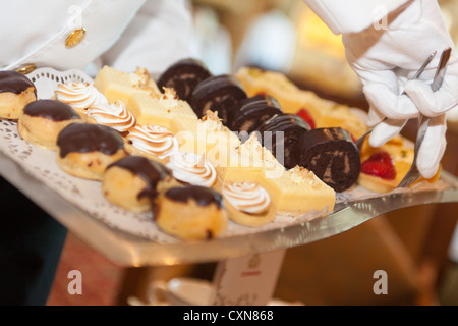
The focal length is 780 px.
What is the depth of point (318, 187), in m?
0.530
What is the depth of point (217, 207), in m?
0.459
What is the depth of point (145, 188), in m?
0.463
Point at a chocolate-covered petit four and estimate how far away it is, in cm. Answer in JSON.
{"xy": [331, 157], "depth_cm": 56.7}
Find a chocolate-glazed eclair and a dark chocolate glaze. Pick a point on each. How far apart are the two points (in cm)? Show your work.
Chocolate-glazed eclair: pixel (135, 182), depth ≈ 46.2 cm
Dark chocolate glaze: pixel (89, 140), depth ≈ 48.8 cm
Gap across the image ≈ 4.1 cm
Depth gap = 48.8 − 46.2 = 2.6 cm
Straight-line distance = √(gap across the image² + depth gap²) = √(4.1² + 2.6²) = 4.9 cm
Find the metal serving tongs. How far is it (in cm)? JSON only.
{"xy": [425, 122], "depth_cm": 56.1}
